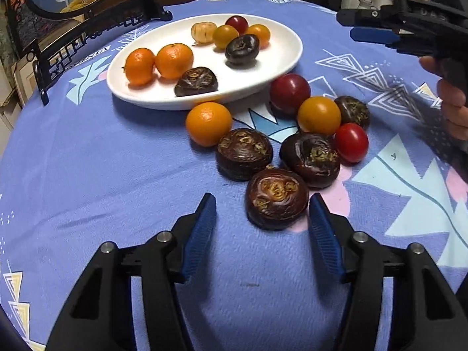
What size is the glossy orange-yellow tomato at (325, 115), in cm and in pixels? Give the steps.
Real span ≈ 3.6 cm
Edges: (297, 112), (341, 117)
Apparent span = sqrt((341 - 297)^2 + (117 - 112)^2) = 44 px
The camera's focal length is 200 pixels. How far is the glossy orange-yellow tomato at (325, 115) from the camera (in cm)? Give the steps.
Depth = focal length * real span / apparent span = 200 * 3.6 / 44 = 16.4 cm
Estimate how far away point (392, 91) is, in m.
0.233
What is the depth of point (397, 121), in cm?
19.5
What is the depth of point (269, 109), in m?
0.198
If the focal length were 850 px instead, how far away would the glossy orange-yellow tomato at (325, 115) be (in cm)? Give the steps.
Depth = focal length * real span / apparent span = 850 * 3.6 / 44 = 69.5 cm
